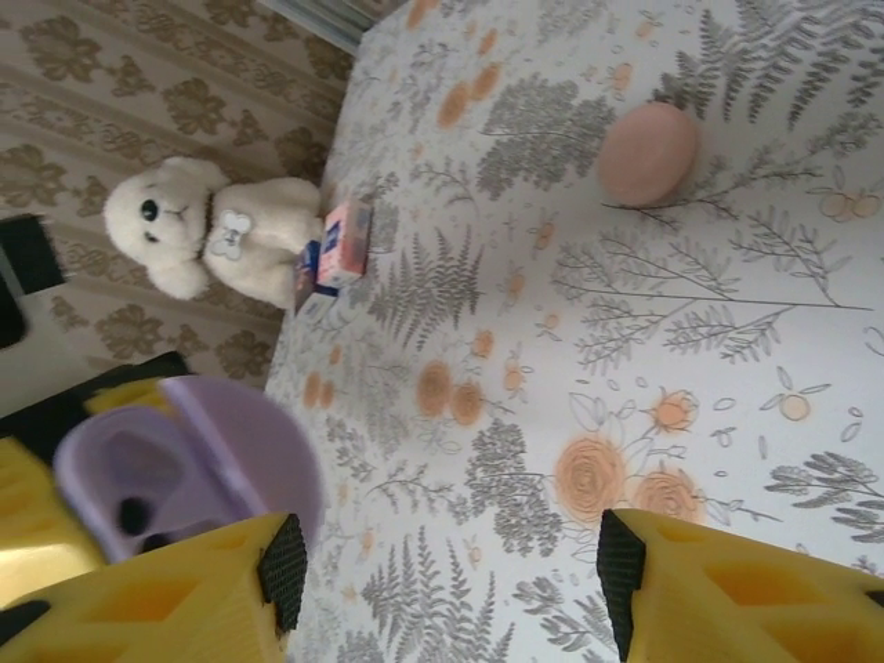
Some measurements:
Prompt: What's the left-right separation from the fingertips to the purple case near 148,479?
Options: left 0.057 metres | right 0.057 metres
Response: left 0.057 metres

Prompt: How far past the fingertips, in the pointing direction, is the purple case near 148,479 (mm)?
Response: 10 millimetres

